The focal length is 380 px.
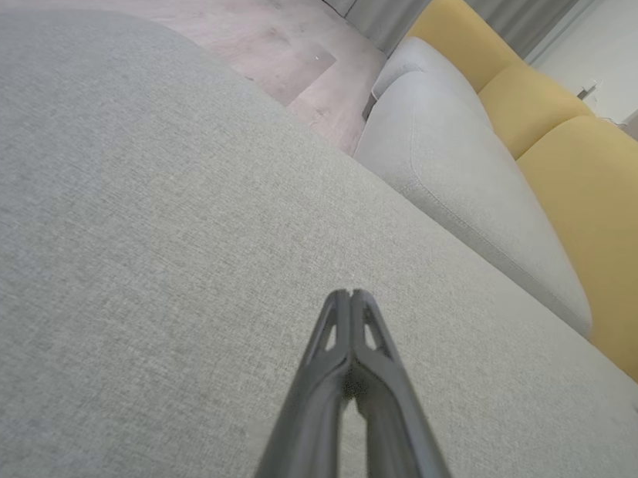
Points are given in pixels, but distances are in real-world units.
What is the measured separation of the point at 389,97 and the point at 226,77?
100.7 centimetres

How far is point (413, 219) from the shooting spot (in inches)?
15.84

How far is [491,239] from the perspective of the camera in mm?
661

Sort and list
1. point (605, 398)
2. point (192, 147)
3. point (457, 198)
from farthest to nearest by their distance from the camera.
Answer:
point (457, 198)
point (605, 398)
point (192, 147)

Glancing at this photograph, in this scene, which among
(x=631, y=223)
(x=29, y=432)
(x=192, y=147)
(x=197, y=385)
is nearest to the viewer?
(x=29, y=432)

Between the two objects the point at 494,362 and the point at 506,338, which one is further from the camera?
the point at 506,338

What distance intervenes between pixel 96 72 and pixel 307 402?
0.932 ft

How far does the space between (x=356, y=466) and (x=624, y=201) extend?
3.709 ft

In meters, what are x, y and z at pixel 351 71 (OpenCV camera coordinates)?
(0.196, -0.989, 2.293)

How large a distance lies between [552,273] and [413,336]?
2.011 feet

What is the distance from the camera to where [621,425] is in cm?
34.5

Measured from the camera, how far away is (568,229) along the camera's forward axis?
1.050 m

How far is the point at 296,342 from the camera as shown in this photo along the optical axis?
197 mm

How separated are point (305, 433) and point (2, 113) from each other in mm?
230

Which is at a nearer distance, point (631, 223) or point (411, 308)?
point (411, 308)

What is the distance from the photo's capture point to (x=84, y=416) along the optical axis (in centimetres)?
13.1

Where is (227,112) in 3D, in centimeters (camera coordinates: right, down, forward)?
(-7.4, -10.4, 32.5)

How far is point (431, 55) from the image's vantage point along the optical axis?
2094mm

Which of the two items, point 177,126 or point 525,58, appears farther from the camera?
point 525,58

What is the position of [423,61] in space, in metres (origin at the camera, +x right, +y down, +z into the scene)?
(0.489, -0.831, 1.788)

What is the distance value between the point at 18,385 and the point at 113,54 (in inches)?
10.08

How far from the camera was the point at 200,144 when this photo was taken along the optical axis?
269 millimetres

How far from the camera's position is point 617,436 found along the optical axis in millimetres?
324
